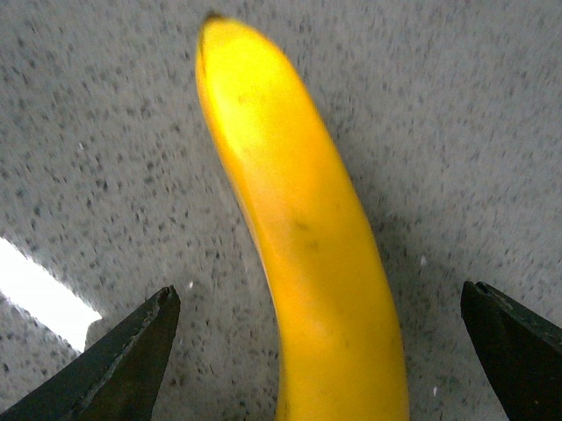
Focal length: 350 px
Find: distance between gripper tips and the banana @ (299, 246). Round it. roughly 2 centimeters
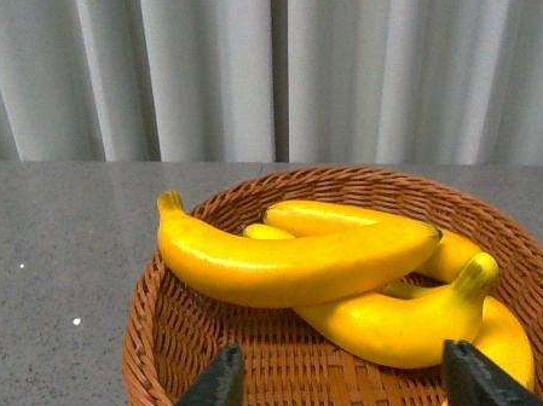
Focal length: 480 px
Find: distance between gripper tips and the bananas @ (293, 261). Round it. roughly 19 centimeters
